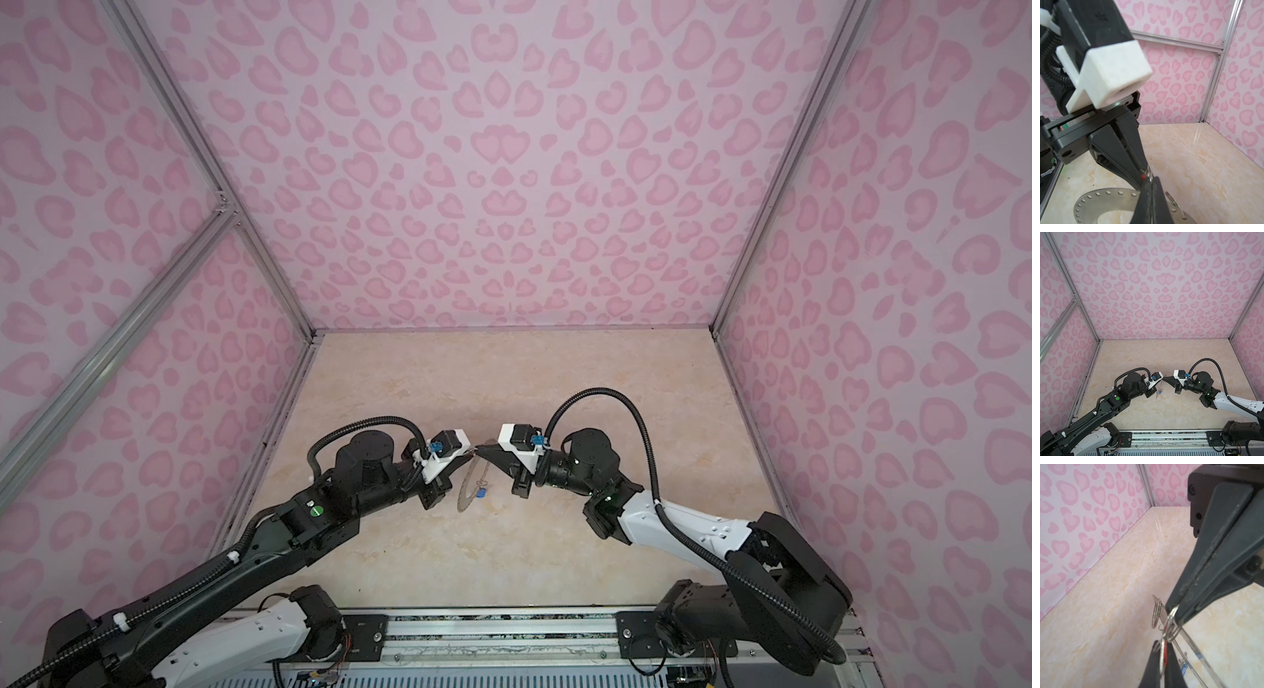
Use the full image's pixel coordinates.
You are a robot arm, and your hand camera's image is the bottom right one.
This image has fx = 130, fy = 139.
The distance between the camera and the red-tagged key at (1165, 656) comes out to 76 mm.
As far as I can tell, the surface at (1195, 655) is 262 mm from the camera.
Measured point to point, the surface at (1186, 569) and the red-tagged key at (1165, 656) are 51 mm apart.
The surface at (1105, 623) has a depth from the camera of 388 mm.
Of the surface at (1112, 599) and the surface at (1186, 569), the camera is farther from the surface at (1112, 599).
